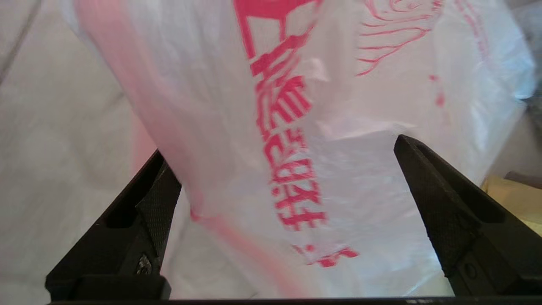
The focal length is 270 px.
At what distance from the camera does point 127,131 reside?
232 millimetres

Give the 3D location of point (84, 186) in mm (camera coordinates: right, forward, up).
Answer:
(-153, 222, -29)

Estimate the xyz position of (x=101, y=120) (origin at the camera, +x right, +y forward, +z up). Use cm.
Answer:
(-14.1, 22.6, 2.5)

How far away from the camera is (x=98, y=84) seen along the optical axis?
22.4 centimetres

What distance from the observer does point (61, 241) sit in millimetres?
216

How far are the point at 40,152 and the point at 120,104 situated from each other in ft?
0.23

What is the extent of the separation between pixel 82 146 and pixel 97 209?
54 millimetres

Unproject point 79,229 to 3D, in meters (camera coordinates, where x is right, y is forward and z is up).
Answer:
(-0.157, 0.222, -0.064)

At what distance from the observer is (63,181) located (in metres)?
0.22

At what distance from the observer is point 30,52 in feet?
0.68

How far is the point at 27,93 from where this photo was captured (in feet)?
0.68

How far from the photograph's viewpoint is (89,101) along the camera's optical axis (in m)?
0.22

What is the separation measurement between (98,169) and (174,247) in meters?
0.10

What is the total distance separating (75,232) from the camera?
0.22 meters

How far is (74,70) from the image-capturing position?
0.716 feet

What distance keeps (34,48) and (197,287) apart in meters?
0.24

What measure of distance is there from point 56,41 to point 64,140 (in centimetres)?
7.7

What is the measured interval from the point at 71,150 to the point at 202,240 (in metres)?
0.14
